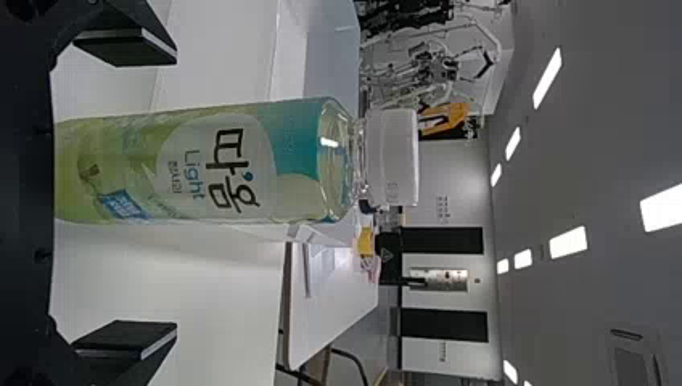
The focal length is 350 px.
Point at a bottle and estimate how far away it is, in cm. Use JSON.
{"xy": [256, 164], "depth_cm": 13.2}
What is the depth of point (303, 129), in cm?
13.0
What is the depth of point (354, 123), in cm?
14.3
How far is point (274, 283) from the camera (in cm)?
42.7
